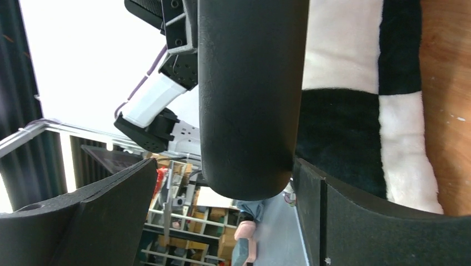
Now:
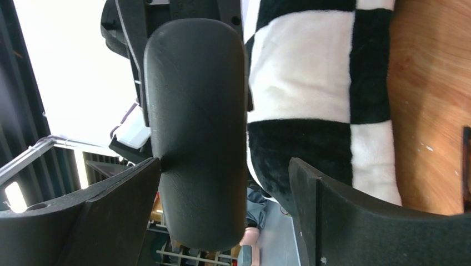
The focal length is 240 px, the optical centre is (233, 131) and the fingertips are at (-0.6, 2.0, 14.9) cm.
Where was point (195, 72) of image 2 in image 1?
out of view
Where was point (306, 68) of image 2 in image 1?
[335, 38]
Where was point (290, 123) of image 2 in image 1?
[317, 93]
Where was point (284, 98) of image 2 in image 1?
[310, 68]
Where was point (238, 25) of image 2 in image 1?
out of view
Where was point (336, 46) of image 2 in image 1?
[367, 17]
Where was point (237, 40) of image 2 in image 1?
out of view
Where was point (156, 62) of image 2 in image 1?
out of view
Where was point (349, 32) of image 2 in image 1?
[379, 4]
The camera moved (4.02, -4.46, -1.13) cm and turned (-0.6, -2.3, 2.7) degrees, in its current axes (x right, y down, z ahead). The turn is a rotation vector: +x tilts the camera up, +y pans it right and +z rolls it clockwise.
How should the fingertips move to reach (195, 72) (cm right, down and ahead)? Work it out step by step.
In image 1: out of view, so can't triangulate
Depth by eye: about 13.0 cm
Right of the camera = (x - centre x) * depth / focal length = (195 - 233) * 13.0 / 240 = -2.1 cm
Down from the camera = (y - centre y) * depth / focal length = (72 - 131) * 13.0 / 240 = -3.2 cm
Offset = (right, down, depth) - fingertips = (-2.1, -3.2, 13.0) - (-0.6, 2.0, 14.9) = (-1.5, -5.2, -1.9) cm
If I closed now, would that point be between the fingertips? no
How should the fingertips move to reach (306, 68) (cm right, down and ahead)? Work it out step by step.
In image 1: (335, 38)
Lens distortion: small
Corrected for the turn = (335, 38) rotated by (0.6, 2.3, -2.7) degrees = (342, 28)
Disparity in y = 28 - 68 = -40 px
Pixels from centre = 28 - 131 = -103 px
Depth = (focal length * move down - pixels from centre * move ahead) / disparity = (240 * (-4.46) - (-103) * (-1.13)) / (-40) = (-1070.4 - 116.39) / (-40) = -1186.79 / (-40) = 29.7 cm
Right of the camera: about 9.2 cm
Down from the camera: about -7.9 cm
Offset = (right, down, depth) - fingertips = (9.2, -7.9, 29.7) - (-0.6, 2.0, 14.9) = (9.8, -9.9, 14.8) cm
If I closed now, would that point be between the fingertips? no
